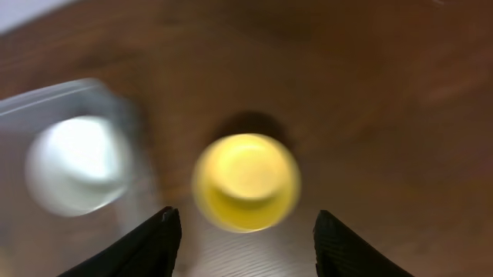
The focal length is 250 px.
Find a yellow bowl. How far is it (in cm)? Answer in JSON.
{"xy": [245, 181], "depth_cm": 35.3}
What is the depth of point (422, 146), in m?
0.332
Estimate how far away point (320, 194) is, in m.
0.343
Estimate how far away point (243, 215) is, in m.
0.347
